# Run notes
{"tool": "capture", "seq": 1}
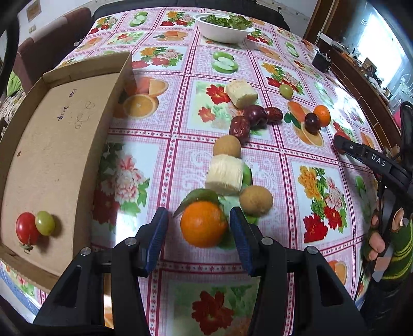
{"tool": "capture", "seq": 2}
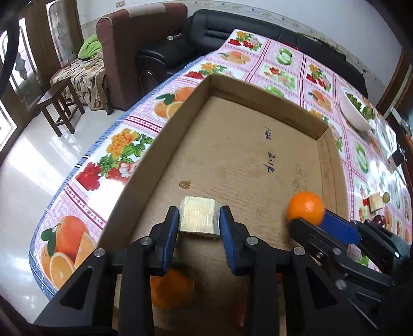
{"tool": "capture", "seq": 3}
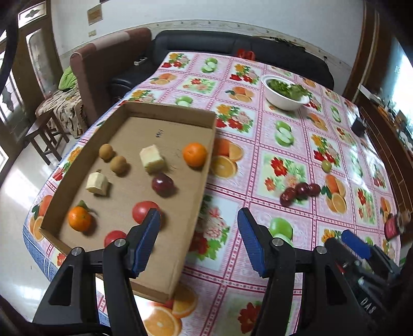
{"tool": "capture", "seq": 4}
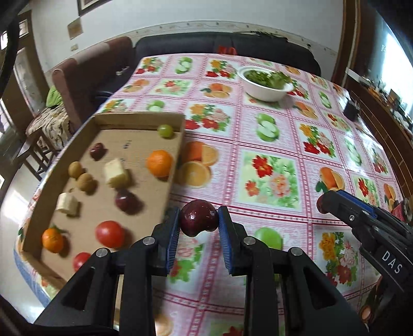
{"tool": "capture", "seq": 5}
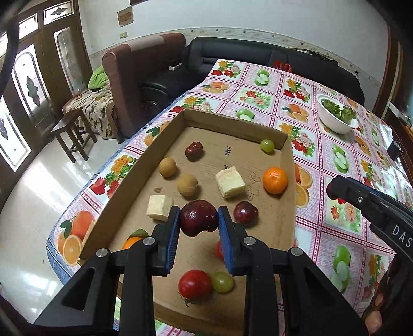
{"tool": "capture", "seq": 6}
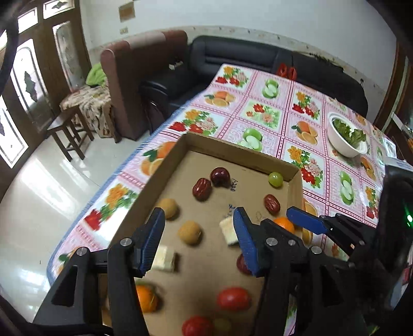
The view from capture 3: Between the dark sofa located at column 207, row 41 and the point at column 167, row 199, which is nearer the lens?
The point at column 167, row 199.

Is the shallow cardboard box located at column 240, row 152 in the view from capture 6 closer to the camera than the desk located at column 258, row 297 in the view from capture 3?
No.

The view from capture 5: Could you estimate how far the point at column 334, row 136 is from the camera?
About 29.0 centimetres.

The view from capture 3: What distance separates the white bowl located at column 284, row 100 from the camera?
About 32.3 centimetres.

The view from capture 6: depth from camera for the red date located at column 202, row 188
About 21.7 centimetres.

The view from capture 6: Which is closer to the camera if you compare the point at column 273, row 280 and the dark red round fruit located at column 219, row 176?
The point at column 273, row 280.

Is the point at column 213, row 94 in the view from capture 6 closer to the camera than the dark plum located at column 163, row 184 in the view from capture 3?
No.

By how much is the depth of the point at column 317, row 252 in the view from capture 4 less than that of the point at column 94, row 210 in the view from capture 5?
5.3 centimetres.

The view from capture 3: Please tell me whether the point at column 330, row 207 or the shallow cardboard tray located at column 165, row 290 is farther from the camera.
The point at column 330, row 207.

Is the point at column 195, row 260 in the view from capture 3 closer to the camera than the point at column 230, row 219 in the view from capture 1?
No.

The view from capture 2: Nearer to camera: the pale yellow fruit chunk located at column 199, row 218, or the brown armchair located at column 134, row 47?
The pale yellow fruit chunk.

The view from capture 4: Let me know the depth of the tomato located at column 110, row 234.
About 13.9 centimetres.

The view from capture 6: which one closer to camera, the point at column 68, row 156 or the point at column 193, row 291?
The point at column 193, row 291.

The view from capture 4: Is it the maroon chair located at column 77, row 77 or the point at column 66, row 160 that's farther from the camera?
The maroon chair located at column 77, row 77.

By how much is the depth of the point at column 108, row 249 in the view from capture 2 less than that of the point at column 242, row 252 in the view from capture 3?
8.3 centimetres.

